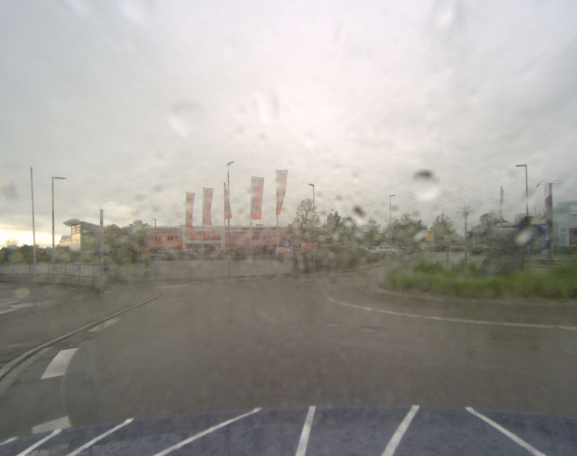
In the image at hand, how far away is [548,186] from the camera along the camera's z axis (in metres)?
23.6

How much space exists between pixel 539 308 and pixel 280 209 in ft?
78.5

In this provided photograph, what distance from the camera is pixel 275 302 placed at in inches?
431

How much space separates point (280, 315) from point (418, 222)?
48.0 metres

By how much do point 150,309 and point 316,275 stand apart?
650 inches

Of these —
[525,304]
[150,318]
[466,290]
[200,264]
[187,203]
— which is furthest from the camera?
[187,203]

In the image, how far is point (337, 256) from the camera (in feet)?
102

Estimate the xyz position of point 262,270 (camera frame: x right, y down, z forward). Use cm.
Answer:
(-233, 422, 3014)

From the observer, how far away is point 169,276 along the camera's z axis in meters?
39.9

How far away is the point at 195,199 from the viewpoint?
39.4 meters

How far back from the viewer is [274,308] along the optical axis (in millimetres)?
9660

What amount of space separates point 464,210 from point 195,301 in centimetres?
1045

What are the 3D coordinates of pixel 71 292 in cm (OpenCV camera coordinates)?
(-1051, 322, 1573)

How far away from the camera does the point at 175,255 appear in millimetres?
42274

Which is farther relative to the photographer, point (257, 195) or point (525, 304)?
point (257, 195)

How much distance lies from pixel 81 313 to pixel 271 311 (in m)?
5.98

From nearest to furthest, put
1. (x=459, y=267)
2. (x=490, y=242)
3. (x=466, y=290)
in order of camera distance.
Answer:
(x=466, y=290) < (x=490, y=242) < (x=459, y=267)

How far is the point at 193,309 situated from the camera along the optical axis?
10194 mm

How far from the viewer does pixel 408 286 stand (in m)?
9.91

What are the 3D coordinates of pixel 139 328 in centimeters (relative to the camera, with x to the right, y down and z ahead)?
(-366, 251, 778)

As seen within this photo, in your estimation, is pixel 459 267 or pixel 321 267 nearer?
pixel 459 267

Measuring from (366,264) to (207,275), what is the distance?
17.9 metres

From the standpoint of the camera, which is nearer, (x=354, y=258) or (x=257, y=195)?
(x=354, y=258)
